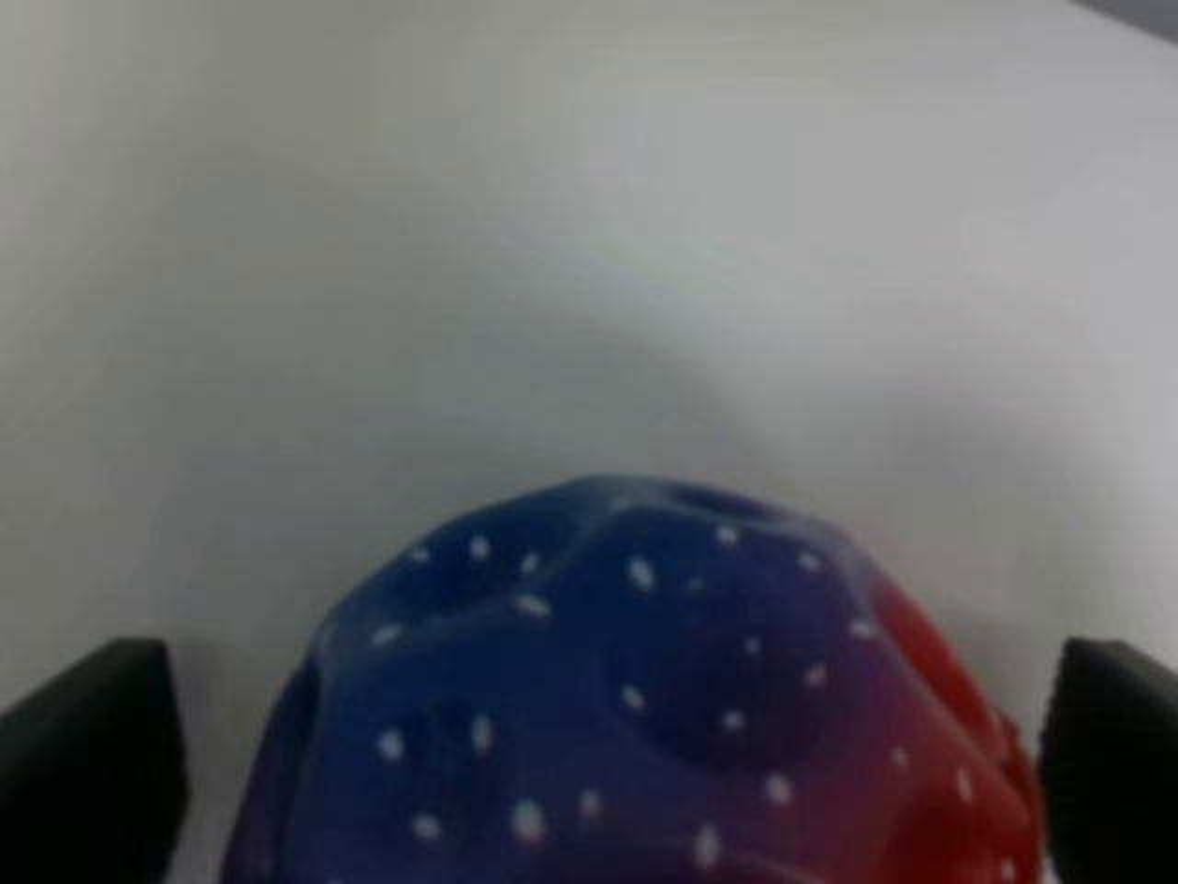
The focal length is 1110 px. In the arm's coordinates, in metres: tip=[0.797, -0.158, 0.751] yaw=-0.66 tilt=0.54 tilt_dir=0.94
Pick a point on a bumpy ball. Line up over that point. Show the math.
Bumpy ball: pixel (669, 756)
Going straight down, the gripper lands at: (628, 734)
Error right in the image ≈ 0.002 m
Error up in the image ≈ 0.002 m
Image right, in the arm's axes = (cos(yaw), sin(yaw)) = (cos(-0.66), sin(-0.66)) = (0.790, -0.613)
Image up, in the arm's axes = (-sin(yaw), cos(yaw)) = (0.613, 0.790)
Move = error right × image right + error up × image up = 0.002 × (0.790, -0.613) + 0.002 × (0.613, 0.790) = (0.003, 0.000) m
New position = tip + move = (0.797, -0.158) + (0.003, 0.000) = (0.800, -0.158) m
Length of the move = √(0.003² + 0.000²) = 0.003 m
Lined up to begin with (within 0.02 m)? 0.003 < 0.02, so yes
